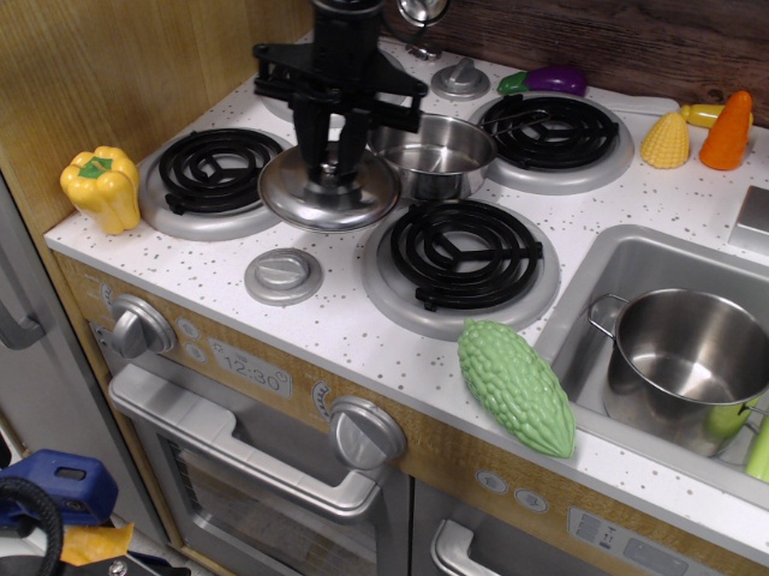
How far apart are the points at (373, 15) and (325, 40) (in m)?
0.03
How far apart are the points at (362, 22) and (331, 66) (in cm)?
3.4
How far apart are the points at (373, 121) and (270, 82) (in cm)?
6.5
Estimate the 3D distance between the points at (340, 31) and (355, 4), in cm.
2.0
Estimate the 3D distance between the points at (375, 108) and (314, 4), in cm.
7.2
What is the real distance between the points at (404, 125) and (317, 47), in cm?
6.7
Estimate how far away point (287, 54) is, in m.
0.42
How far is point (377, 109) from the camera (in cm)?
42.8
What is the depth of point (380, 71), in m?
0.42
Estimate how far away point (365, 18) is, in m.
0.38
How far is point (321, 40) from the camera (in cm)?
39.7
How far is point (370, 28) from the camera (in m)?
0.40
